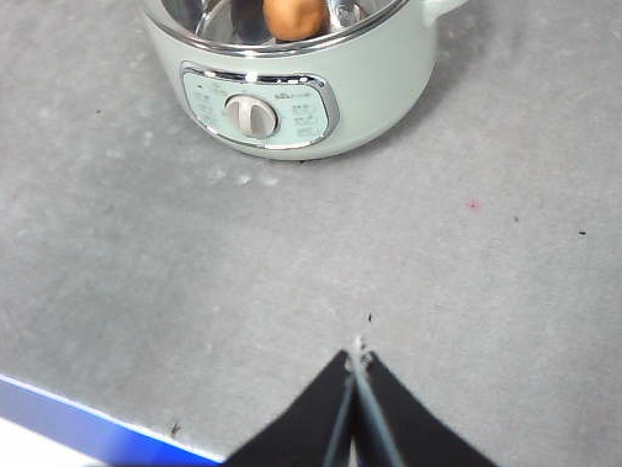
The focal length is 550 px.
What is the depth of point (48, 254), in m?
0.47
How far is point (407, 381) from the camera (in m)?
0.41
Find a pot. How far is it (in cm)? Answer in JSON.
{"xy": [317, 96], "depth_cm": 41.0}
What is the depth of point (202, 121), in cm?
45.5
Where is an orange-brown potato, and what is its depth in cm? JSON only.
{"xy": [294, 3], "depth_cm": 45.8}
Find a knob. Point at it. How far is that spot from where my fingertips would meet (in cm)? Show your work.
Where the fingertips would meet: at (360, 361), depth ≈ 13.4 cm
Knob: at (250, 115), depth ≈ 41.6 cm
Forward = object depth - fingertip depth = 41.6 - 13.4 = 28.2 cm
Right of the fingertips ≈ -8.2 cm
Down from the fingertips ≈ -13.0 cm
Total distance = √(forward² + right² + down²) = √(28.2² + (-8.2)² + (-13.0)²) = 32.1 cm
